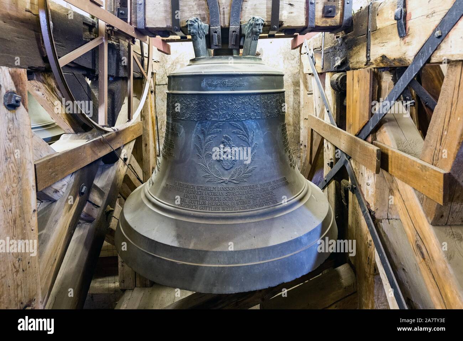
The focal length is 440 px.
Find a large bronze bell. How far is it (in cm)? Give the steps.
Position in the image: (224, 182)
Edges: (220, 292), (250, 19)
Apparent size = √((250 − 220)² + (292 − 19)²) = 275 px
Physical size ≈ 178.5 cm
Distance = focal length × physical size ÷ apparent size = 440 × 178.5 ÷ 275 = 285.6 cm
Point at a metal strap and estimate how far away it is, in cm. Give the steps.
Position in the image: (359, 197)
Edges: (304, 41), (402, 308)
Apparent size = √((402 − 304)² + (308 − 41)²) = 284 px
Physical size ≈ 205.7 cm
Distance = focal length × physical size ÷ apparent size = 440 × 205.7 ÷ 284 = 318.7 cm
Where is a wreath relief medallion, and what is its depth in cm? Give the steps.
Position in the image: (229, 154)
Edges: (201, 131), (250, 175)
Apparent size = √((250 − 201)² + (175 − 131)²) = 66 px
Physical size ≈ 43.2 cm
Distance = focal length × physical size ÷ apparent size = 440 × 43.2 ÷ 66 = 288.0 cm
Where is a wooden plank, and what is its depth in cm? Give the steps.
Position in the image: (87, 237)
Edges: (62, 307), (130, 141)
Apparent size = √((130 − 62)² + (307 − 141)²) = 179 px
Physical size ≈ 139.9 cm
Distance = focal length × physical size ÷ apparent size = 440 × 139.9 ÷ 179 = 343.9 cm
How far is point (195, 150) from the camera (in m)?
2.940
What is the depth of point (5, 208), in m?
2.326
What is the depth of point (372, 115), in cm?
322.2
